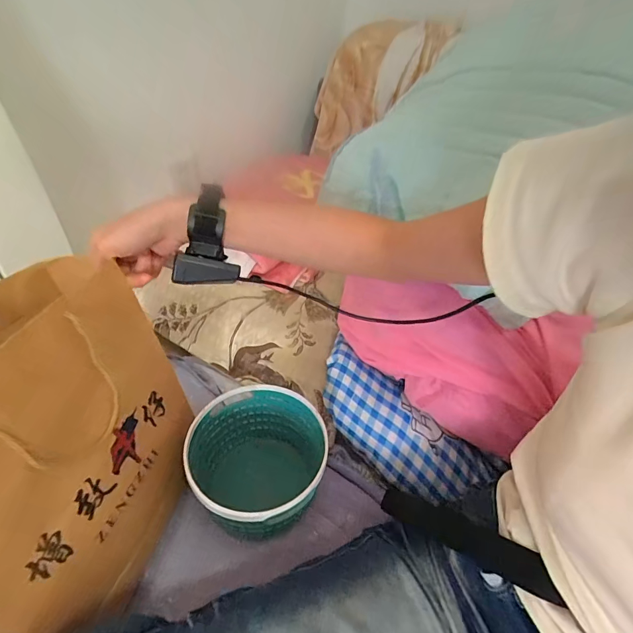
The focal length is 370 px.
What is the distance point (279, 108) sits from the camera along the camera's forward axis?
107.2 cm

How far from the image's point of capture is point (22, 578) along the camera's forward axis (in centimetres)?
30.0

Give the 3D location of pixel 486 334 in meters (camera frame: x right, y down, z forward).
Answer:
(0.200, 0.021, 0.436)

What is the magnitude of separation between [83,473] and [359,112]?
1.029m

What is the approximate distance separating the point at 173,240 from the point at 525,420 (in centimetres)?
45.3

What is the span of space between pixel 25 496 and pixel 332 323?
0.467m

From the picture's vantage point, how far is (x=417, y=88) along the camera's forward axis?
510 mm

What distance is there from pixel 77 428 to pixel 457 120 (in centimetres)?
50.9

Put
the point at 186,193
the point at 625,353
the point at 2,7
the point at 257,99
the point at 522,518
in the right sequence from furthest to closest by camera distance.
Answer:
the point at 257,99
the point at 186,193
the point at 2,7
the point at 522,518
the point at 625,353

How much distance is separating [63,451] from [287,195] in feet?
2.343

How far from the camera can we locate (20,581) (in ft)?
0.979

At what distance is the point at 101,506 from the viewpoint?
37.3 cm

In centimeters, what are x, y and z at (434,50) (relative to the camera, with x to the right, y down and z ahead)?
(28.3, -63.7, 89.3)

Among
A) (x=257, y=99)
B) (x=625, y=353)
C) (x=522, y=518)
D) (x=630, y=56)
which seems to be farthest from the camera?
(x=257, y=99)

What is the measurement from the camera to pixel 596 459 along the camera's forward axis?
0.200 m

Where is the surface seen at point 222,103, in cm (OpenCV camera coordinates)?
(-27.1, -61.7, 107.9)

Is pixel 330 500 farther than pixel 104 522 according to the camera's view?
Yes

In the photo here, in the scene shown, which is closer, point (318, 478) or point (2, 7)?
point (318, 478)

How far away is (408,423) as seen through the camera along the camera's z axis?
0.542 metres

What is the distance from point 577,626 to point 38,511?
0.439 m

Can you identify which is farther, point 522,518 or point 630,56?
point 630,56

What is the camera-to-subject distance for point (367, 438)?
55.2 cm

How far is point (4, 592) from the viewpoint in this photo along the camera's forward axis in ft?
0.941
